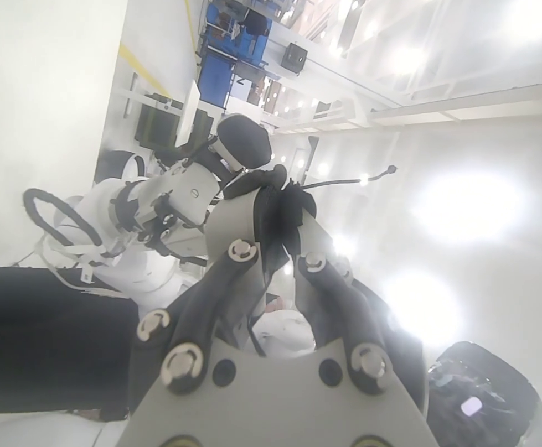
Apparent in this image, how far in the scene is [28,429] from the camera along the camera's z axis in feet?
1.070

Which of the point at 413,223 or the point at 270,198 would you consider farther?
the point at 413,223

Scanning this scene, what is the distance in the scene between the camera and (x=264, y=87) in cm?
621.0

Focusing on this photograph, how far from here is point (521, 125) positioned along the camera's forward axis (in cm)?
313.8

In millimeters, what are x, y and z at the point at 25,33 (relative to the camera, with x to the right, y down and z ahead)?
(-323, -252, 317)

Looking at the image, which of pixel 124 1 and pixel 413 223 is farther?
pixel 413 223

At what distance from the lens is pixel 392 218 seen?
4.896 metres

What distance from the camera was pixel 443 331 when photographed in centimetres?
402.2

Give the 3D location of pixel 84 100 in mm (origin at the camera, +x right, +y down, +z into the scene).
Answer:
(-384, -257, 508)

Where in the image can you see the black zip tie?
(336, 182)

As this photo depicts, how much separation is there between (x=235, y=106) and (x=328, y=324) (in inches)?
263.45

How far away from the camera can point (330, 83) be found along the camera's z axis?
559.6 centimetres

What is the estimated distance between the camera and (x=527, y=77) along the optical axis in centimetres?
294.4

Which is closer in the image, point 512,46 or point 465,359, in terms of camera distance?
point 465,359

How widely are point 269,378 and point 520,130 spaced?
4.876 meters

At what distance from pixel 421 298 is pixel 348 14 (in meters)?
6.228

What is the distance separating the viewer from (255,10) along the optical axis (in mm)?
4396

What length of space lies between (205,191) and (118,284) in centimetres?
23.2
